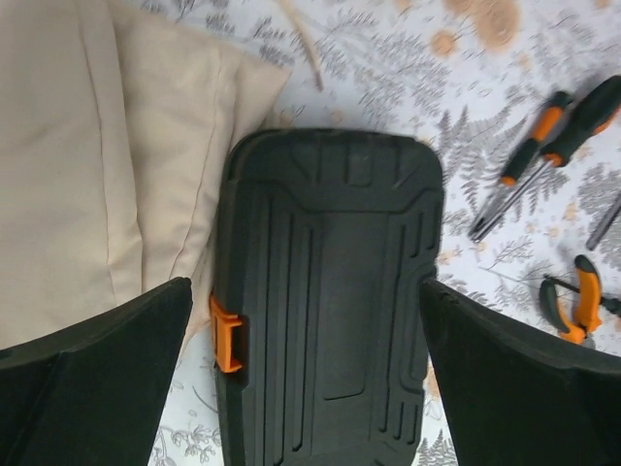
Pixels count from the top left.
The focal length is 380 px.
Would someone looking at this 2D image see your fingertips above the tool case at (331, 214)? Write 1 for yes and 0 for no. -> 0
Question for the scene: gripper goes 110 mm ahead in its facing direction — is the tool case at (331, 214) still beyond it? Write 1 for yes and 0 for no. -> 0
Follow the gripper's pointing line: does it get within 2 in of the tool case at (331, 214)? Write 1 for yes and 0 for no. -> 1
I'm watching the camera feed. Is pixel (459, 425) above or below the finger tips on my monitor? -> below
